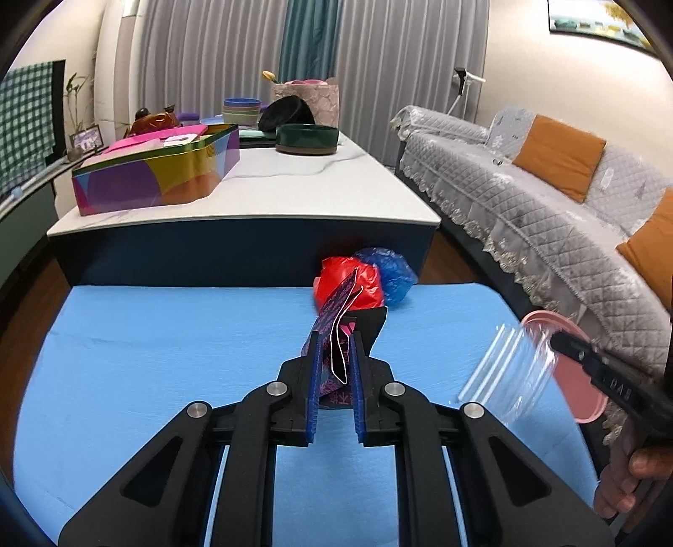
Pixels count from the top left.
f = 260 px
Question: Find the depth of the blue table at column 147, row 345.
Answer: 22.0cm

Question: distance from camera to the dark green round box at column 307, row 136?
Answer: 48.8cm

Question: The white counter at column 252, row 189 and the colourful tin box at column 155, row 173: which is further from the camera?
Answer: the white counter

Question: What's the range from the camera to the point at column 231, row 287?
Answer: 31.1cm

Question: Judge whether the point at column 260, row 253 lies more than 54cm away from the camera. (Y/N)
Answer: N

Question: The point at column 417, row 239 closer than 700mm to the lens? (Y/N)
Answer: Y

